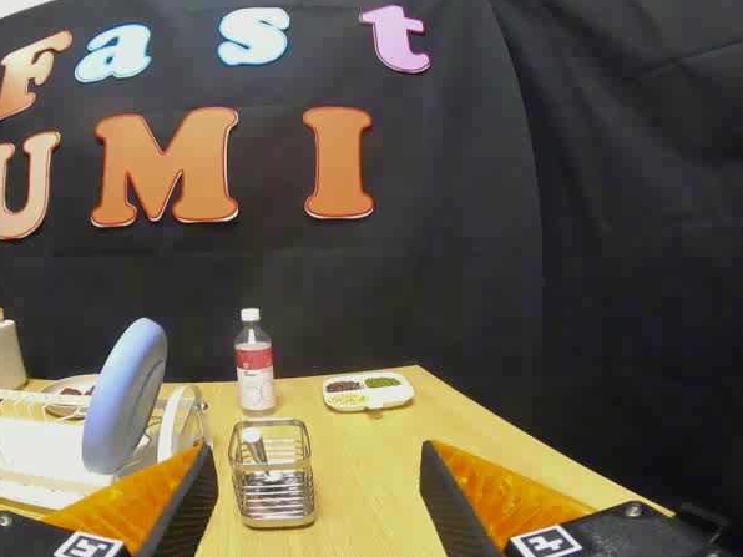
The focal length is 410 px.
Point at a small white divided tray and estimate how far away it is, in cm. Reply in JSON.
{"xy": [394, 395], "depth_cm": 60.8}
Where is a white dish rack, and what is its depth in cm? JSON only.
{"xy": [0, 445], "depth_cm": 39.7}
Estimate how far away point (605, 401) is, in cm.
68.6
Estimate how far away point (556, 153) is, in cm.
76.9
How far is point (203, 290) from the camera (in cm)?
85.0
